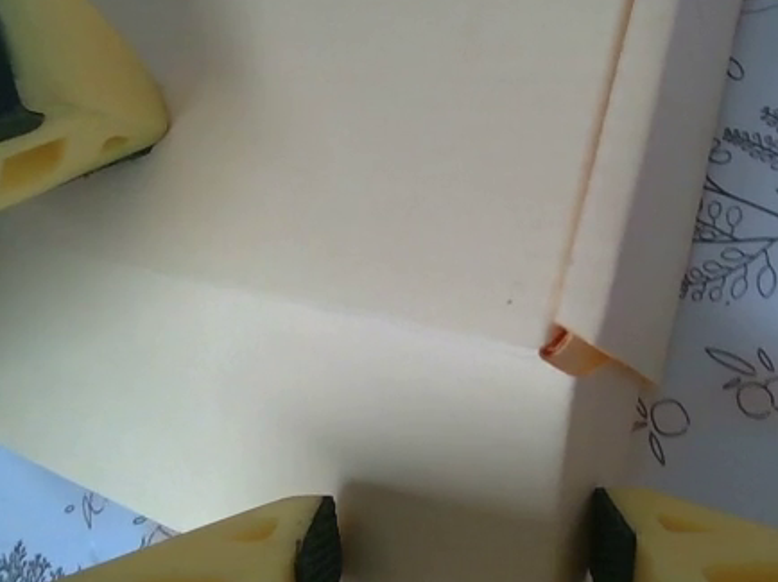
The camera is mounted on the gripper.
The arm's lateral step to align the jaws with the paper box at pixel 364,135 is 0.6 in left.
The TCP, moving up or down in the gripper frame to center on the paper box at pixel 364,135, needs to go 1.8 in up.
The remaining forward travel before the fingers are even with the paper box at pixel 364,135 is 1.2 in.
